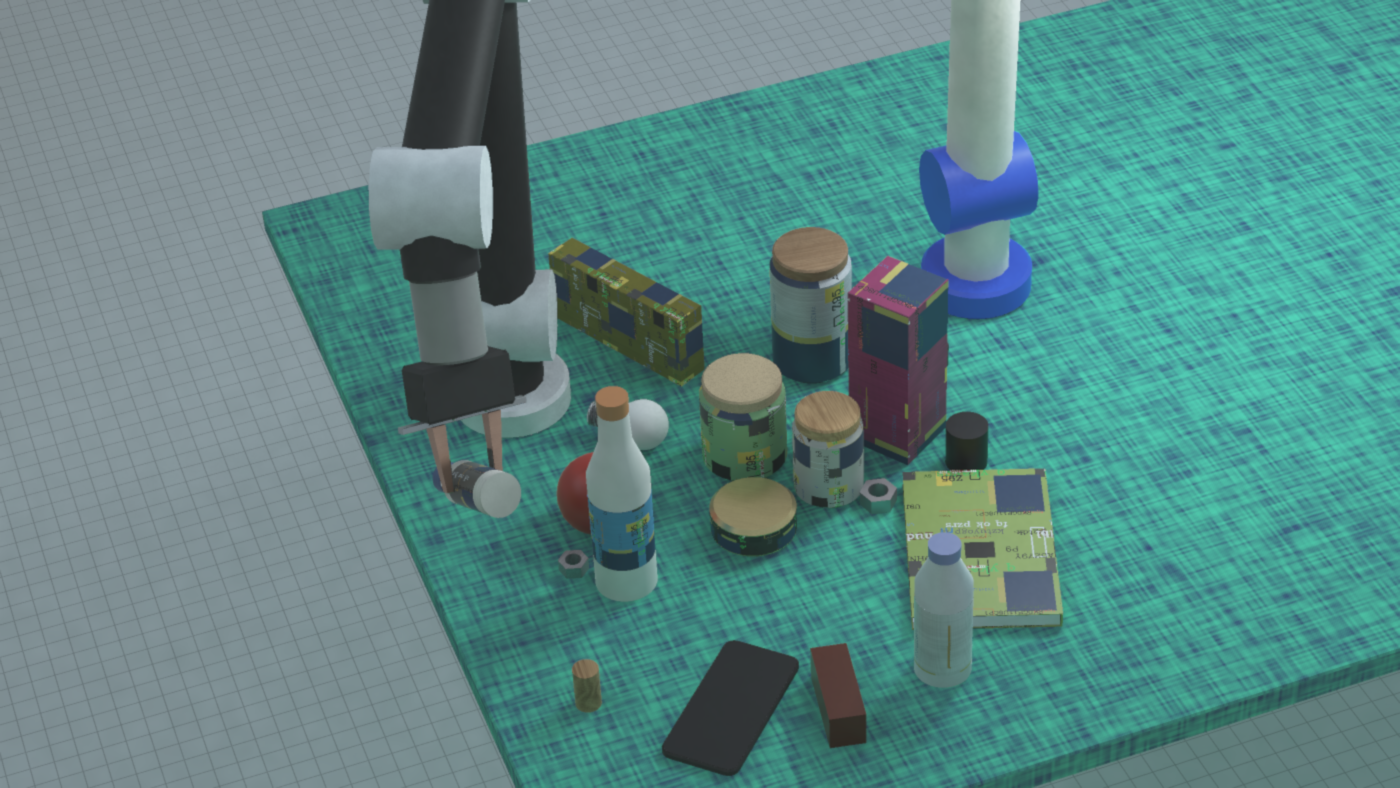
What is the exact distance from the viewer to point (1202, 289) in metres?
3.139

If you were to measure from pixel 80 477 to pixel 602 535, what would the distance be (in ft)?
5.645

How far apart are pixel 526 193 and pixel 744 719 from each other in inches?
22.87

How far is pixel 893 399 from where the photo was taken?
9.503 ft

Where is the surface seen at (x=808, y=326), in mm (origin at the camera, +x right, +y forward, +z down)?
(111, 2989, -69)

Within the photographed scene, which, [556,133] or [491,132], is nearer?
[491,132]

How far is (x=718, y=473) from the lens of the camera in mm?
2928

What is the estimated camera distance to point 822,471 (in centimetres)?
285.8

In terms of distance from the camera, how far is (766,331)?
10.220ft

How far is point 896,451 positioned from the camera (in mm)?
2937

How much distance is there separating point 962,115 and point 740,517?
0.484m

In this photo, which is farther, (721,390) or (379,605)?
(379,605)

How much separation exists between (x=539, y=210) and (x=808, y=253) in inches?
17.49

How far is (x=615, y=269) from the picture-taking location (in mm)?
3067

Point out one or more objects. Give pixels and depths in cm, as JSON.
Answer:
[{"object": "phone", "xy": [730, 708], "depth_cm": 267.9}]

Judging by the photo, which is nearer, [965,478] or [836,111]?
[965,478]

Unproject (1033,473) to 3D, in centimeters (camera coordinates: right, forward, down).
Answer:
(33.0, 289.7, 7.9)

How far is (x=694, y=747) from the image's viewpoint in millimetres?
2644
